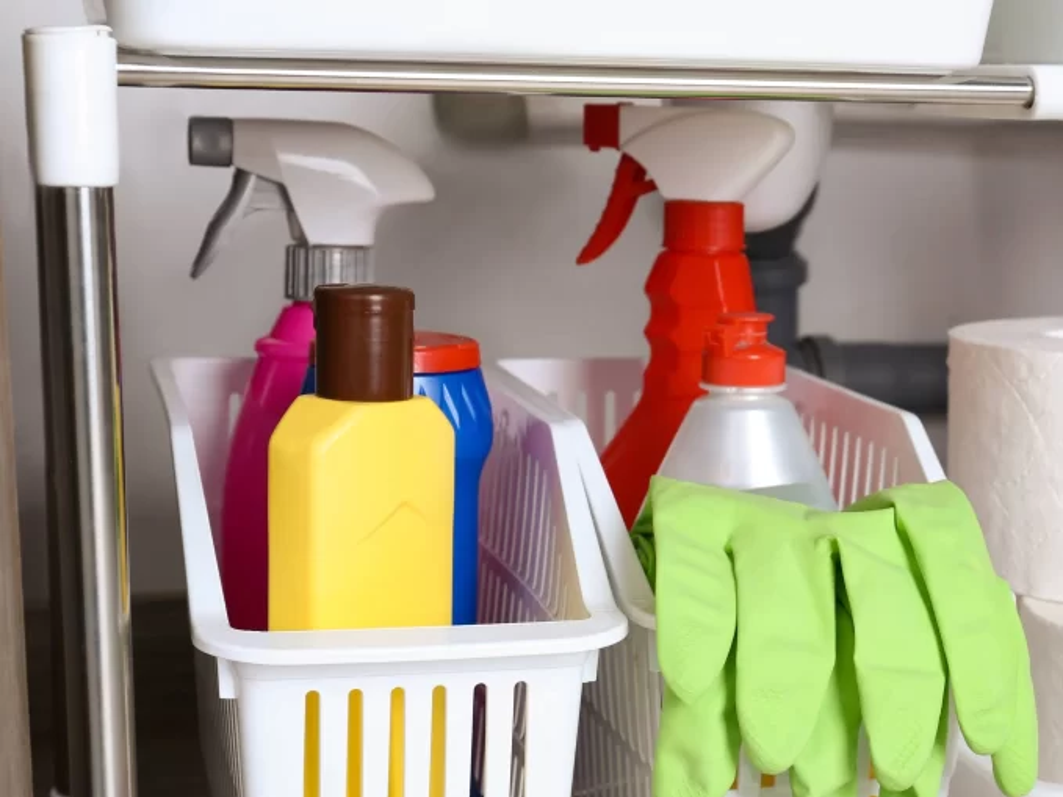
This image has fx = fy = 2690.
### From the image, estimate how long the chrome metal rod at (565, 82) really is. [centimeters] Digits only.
29

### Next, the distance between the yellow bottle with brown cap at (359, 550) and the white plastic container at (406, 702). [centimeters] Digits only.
5

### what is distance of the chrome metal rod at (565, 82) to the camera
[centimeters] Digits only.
87

